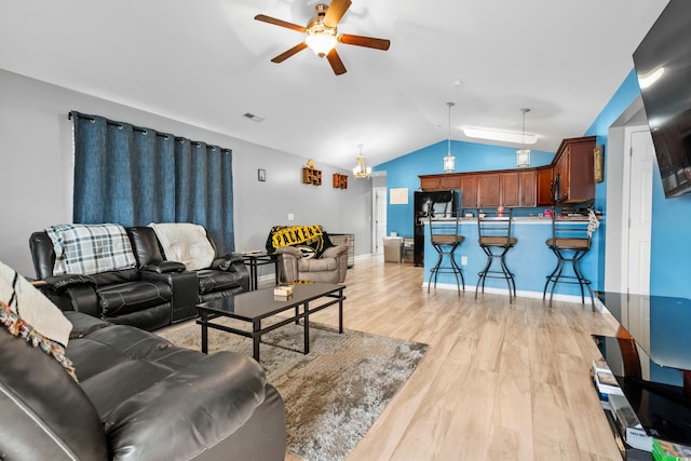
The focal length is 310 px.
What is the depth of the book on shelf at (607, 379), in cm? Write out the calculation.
Edge pixels: (595, 360), (613, 394)
Actual size ≈ 21.9 cm
Size in the image = √((613 − 595)² + (394 − 360)²) = 38 px
Distance = focal length × actual size ÷ size in the image = 310 × 21.9 ÷ 38 = 178.7 cm
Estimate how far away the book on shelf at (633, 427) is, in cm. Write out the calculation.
Edge pixels: (610, 395), (647, 451)
Actual size ≈ 27.9 cm
Size in the image = √((647 − 610)² + (451 − 395)²) = 67 px
Distance = focal length × actual size ÷ size in the image = 310 × 27.9 ÷ 67 = 129.1 cm
